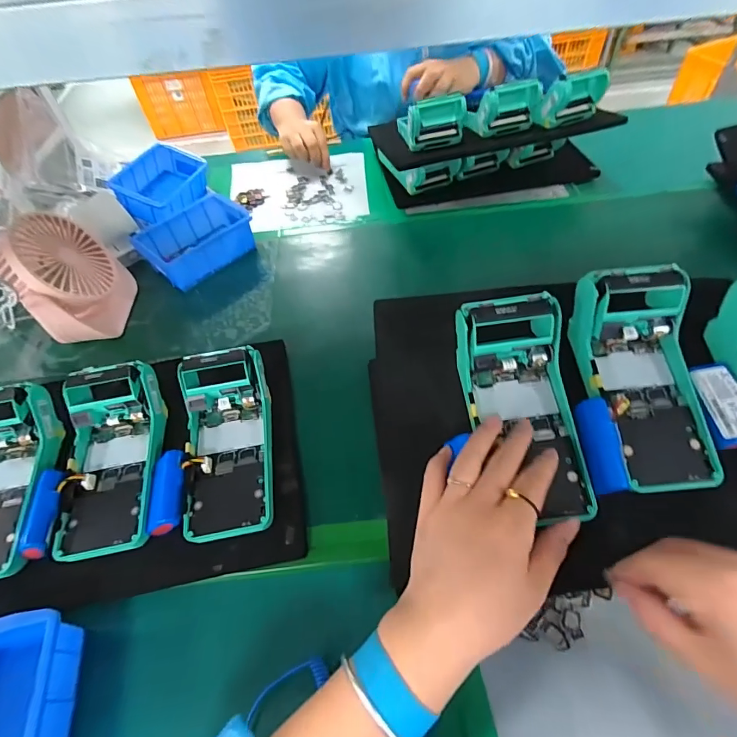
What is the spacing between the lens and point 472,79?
67.4 centimetres

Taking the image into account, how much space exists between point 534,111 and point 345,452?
1.823ft

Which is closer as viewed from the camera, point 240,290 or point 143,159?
point 240,290

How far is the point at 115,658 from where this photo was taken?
323 mm

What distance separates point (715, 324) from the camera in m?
0.361

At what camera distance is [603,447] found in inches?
12.05

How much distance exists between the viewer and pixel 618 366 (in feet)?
1.152

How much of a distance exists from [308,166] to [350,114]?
0.583 ft

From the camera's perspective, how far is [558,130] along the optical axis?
0.620 meters

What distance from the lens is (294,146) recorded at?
70.2 centimetres

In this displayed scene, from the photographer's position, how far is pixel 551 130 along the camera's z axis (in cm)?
61.6

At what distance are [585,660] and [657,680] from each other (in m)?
0.046

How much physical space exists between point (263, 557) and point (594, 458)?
276 millimetres

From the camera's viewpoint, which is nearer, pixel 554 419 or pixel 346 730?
pixel 346 730

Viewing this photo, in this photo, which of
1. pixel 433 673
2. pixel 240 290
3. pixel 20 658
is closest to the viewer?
pixel 433 673

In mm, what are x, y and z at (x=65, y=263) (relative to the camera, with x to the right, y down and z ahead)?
(-341, -119, 469)

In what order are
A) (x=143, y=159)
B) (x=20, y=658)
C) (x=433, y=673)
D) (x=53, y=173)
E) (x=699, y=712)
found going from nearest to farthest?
(x=433, y=673)
(x=699, y=712)
(x=20, y=658)
(x=53, y=173)
(x=143, y=159)

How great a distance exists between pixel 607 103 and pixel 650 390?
7.740 feet

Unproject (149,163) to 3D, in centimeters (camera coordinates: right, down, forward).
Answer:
(-36.3, -34.0, 69.0)

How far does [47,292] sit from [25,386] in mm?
108

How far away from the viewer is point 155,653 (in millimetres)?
327

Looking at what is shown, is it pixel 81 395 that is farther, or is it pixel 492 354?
pixel 81 395

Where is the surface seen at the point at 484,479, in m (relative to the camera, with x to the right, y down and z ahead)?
(0.079, 0.075, 0.282)
